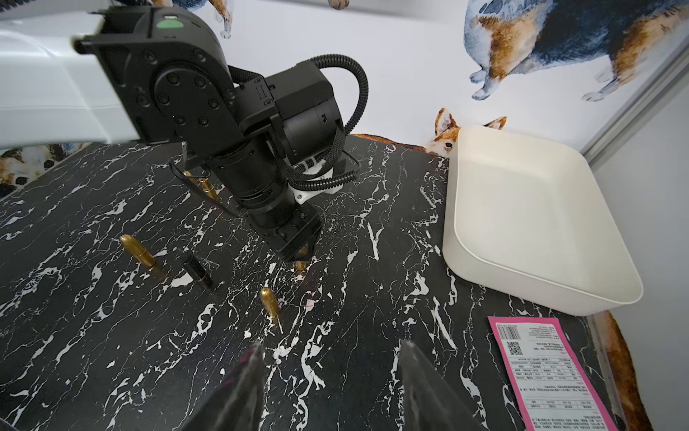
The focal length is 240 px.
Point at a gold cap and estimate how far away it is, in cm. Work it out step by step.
Pixel: (130, 243)
Opposite edges: (122, 235), (153, 265)
Apparent size = sqrt((153 - 122)**2 + (265 - 235)**2) = 43 px
Real size ~ 6.8 cm
Depth = focal length * real size / apparent size = 240 * 6.8 / 43 = 38.0 cm
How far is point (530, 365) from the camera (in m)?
0.330
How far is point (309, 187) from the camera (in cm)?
23.9
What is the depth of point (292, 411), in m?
0.300
